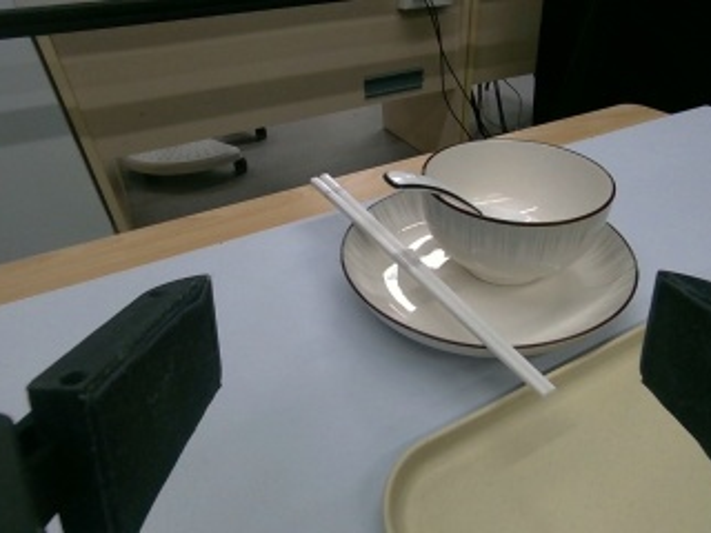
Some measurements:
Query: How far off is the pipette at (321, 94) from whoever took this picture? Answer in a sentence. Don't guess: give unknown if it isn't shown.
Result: unknown
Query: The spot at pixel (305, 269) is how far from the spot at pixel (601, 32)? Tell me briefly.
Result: Straight line: 1.129 meters.
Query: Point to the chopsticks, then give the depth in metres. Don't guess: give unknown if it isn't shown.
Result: (427, 280), 0.269 meters
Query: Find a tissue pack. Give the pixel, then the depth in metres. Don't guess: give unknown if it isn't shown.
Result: unknown
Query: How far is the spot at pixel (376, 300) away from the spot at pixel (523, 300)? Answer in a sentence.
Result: It's about 0.090 meters.
